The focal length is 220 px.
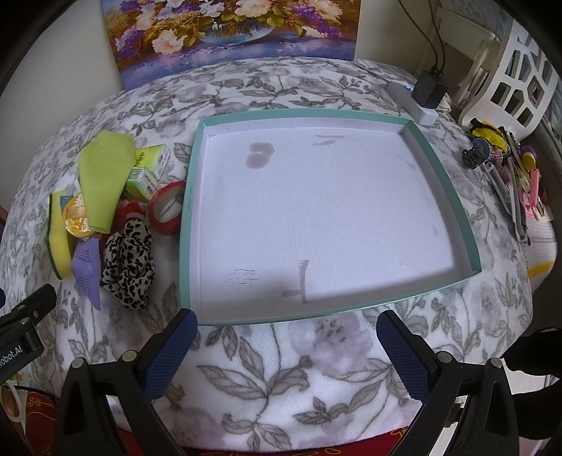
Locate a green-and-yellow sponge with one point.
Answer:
(58, 236)

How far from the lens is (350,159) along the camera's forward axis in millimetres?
232

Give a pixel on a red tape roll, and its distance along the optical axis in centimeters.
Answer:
(165,205), 20.9 centimeters

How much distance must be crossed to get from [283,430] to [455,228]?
27.7 centimetres

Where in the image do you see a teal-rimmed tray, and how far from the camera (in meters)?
[187,210], 0.178 meters

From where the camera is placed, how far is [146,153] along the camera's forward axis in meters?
0.208

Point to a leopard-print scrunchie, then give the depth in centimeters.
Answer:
[128, 261], 15.6 centimeters

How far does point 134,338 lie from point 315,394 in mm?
174

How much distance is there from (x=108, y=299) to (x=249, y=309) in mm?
159

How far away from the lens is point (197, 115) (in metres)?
0.264

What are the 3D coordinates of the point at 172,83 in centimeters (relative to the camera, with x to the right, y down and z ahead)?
(-24.3, -35.5, 31.9)

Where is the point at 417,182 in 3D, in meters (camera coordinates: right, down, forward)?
(0.167, -0.081, 0.226)

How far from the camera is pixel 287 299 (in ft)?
0.580

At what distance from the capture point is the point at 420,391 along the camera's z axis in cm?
5.6

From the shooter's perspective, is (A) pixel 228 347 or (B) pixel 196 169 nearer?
(A) pixel 228 347

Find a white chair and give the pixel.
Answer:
[509, 81]

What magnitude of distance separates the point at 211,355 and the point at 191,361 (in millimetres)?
20

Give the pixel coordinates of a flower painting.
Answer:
(228, 31)

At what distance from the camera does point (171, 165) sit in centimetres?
22.9

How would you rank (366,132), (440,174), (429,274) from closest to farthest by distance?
(429,274), (440,174), (366,132)

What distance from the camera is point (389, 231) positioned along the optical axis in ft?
0.657

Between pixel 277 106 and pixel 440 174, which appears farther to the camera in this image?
pixel 277 106

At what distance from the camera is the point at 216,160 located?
0.227m
